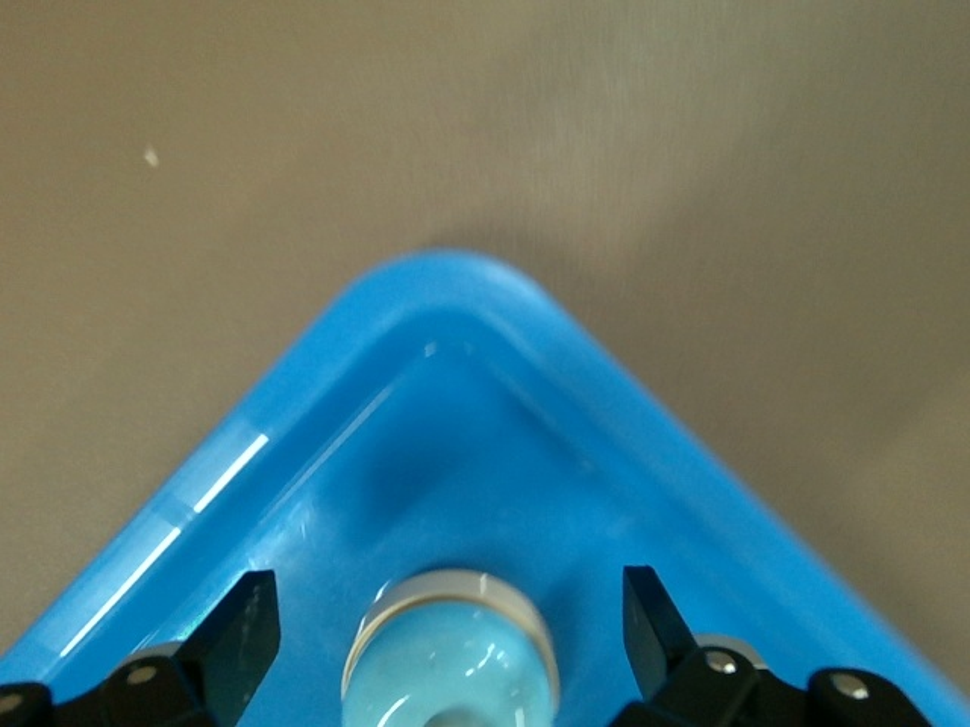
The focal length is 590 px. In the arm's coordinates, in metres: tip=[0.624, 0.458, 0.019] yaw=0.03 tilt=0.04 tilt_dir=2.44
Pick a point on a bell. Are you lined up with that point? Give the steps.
Bell: pixel (449, 655)
Where the gripper would land: (454, 553)
Error right in the picture ≈ 0.000 m
Error up in the picture ≈ -0.016 m
Picture right, in the arm's axes = (cos(yaw), sin(yaw)) = (cos(0.03), sin(0.03)) = (1.000, 0.030)
Picture up, in the arm's axes = (-sin(yaw), cos(yaw)) = (-0.030, 1.000)
Move = error right × picture right + error up × picture up = 0.000 × (1.000, 0.030) + (-0.016) × (-0.030, 1.000) = (0.000, -0.016) m
New position = tip + move = (0.624, 0.458) + (0.000, -0.016) = (0.624, 0.442) m
Length of the move = √(0.000² + (-0.016)²) = 0.016 m
Lined up (within 0.02 m)? 0.016 < 0.02, so yes
